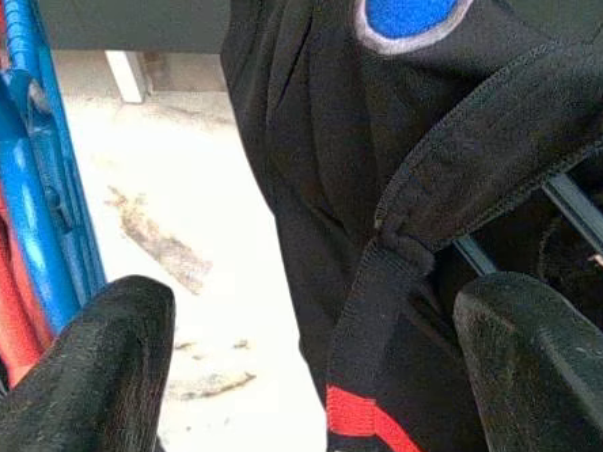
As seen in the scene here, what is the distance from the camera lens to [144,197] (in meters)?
0.978

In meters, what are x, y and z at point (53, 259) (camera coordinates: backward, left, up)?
(-0.116, 0.053, -0.007)

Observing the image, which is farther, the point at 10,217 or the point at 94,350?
the point at 10,217

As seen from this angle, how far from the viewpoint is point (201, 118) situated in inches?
41.38

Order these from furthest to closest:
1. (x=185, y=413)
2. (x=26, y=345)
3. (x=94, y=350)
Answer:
(x=185, y=413), (x=26, y=345), (x=94, y=350)

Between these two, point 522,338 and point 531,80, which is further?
point 531,80

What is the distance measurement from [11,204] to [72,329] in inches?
2.29

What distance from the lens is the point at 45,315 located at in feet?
0.376

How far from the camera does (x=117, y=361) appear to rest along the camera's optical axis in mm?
68

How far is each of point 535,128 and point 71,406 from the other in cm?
10.5

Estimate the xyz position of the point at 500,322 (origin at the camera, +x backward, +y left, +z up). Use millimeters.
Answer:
(-84, -30, -15)

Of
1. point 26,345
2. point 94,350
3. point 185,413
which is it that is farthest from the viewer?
point 185,413

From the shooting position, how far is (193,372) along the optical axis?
2.779ft

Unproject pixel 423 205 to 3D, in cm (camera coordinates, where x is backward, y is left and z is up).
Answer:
(-14.1, -3.0, 0.5)

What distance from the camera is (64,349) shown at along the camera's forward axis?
0.068 m

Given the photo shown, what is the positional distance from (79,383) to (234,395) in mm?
810

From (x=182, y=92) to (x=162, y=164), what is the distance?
16.3cm

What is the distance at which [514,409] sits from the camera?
0.080 meters

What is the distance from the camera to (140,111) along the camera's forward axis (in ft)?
3.476

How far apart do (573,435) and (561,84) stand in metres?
0.076

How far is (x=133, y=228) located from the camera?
3.127 feet

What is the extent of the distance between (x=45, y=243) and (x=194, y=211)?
33.91 inches

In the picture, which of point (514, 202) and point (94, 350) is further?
point (514, 202)
